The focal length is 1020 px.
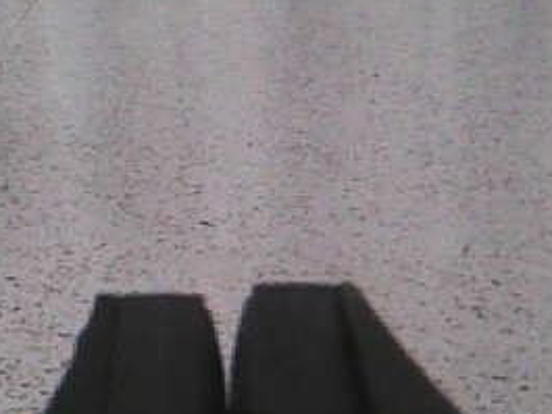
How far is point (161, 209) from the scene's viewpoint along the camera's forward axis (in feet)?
1.280

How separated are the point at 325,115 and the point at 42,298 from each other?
18.4cm

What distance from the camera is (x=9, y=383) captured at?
296 mm

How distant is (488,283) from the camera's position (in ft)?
1.132

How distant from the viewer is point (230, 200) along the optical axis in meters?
0.395

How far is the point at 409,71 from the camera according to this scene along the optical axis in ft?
1.720

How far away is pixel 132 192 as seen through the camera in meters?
0.402

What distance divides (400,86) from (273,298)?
407 millimetres

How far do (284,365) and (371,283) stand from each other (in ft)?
0.821

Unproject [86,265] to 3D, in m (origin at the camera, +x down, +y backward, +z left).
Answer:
(0.020, -0.353, 0.065)

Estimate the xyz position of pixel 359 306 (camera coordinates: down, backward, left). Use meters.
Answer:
(0.010, -0.104, -0.008)

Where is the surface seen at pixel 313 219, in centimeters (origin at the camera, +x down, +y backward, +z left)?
(0.4, -38.2, -1.4)

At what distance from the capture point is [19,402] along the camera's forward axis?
28.9 centimetres

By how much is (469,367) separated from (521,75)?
0.249m

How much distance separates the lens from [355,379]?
9.2 cm

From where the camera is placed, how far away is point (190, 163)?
0.426 metres
